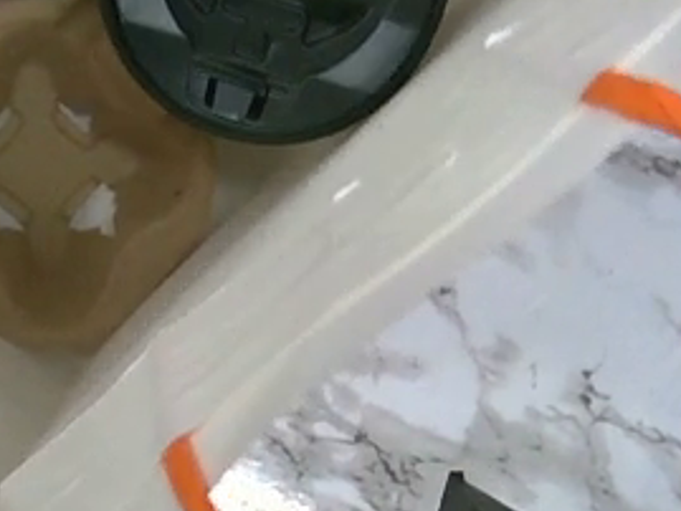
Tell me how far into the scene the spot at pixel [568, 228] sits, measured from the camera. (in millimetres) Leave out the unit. 405
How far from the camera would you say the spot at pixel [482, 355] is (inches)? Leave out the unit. 15.9
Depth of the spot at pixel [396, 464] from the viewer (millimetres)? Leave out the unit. 403
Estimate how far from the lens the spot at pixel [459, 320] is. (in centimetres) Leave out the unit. 40.2
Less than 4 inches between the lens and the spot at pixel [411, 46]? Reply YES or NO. NO
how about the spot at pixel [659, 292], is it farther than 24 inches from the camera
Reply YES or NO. NO
